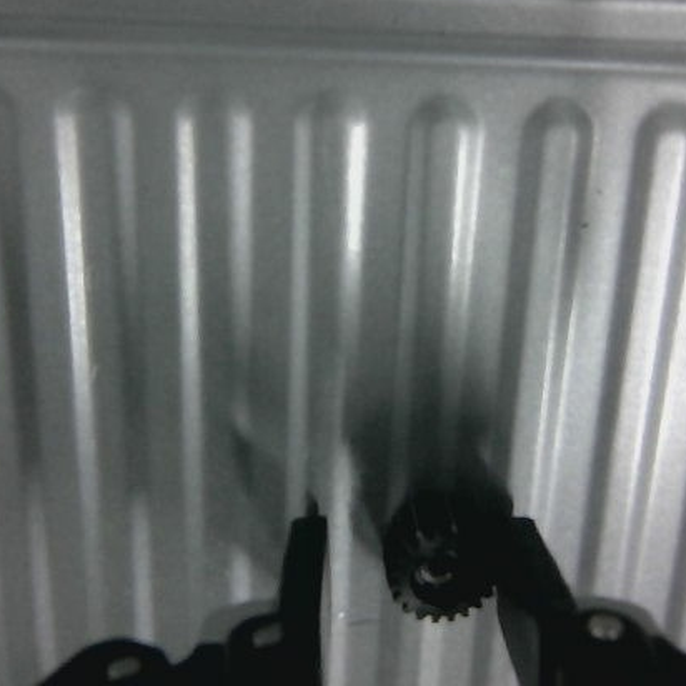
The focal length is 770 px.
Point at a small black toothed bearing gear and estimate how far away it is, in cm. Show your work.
Position in the image: (438, 535)
Opposite edges: (385, 560), (487, 550)
Apparent size = sqrt((487 - 385)^2 + (560 - 550)^2) = 102 px
Real size: about 2.0 cm
Distance from the camera = focal length * real size / apparent size = 770 * 2.0 / 102 = 15.1 cm
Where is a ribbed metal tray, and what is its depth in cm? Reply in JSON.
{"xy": [230, 215], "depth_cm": 13.9}
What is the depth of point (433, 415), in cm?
15.1
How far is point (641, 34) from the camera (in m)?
0.134
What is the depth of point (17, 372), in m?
0.145
